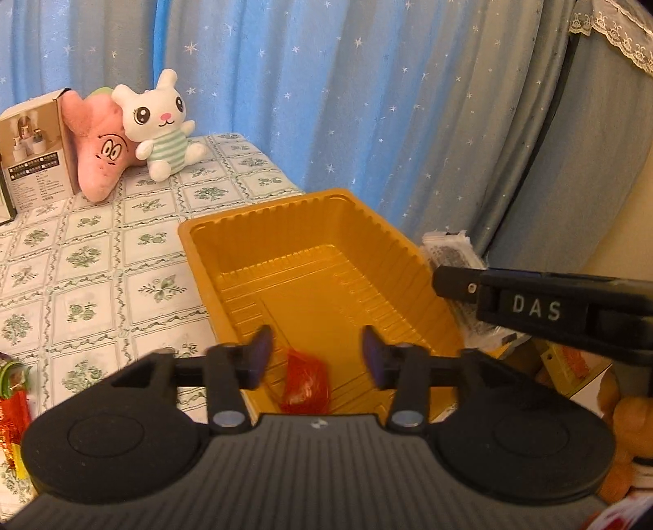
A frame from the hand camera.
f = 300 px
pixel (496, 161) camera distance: 89.3 cm
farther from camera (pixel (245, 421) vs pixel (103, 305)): pixel (103, 305)
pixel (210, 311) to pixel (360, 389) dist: 14.4 cm
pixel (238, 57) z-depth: 57.5 cm
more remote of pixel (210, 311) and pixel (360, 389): pixel (360, 389)
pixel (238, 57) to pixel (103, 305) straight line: 60.0 cm
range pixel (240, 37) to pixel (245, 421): 73.3 cm
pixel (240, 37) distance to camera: 53.8 cm
